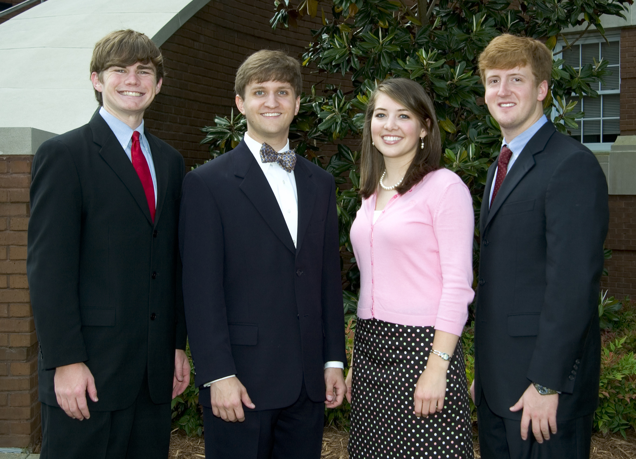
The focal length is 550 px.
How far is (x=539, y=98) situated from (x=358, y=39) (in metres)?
3.20

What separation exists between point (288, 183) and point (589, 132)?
425 inches

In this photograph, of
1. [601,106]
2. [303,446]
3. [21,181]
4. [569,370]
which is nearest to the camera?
[569,370]

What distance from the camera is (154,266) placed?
2449 millimetres

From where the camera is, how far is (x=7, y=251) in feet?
12.5

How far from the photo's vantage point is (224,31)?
7.62 m

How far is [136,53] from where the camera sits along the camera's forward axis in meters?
2.51

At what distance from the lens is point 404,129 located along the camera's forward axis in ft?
8.34

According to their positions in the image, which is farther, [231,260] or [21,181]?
[21,181]

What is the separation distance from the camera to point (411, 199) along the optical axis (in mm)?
2463

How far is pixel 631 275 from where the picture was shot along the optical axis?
34.4 ft

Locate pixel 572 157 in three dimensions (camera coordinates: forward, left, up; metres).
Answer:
(2.13, -1.00, 0.28)

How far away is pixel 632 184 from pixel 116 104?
10.1m

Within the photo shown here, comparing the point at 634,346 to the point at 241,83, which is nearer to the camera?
the point at 241,83

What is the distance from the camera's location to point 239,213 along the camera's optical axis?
2377mm

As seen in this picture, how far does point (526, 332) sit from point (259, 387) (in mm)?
1140

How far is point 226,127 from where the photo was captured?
5.41 m

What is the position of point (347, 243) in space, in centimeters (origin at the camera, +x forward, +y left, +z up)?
(494, -26, -13)

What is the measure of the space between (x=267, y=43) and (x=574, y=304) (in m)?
7.23

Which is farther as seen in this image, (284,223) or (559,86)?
(559,86)

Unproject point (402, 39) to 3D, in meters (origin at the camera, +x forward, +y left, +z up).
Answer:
(5.00, -0.78, 1.74)

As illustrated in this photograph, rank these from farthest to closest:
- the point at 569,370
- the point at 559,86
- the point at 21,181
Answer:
the point at 559,86, the point at 21,181, the point at 569,370

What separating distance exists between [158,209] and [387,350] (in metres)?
1.21
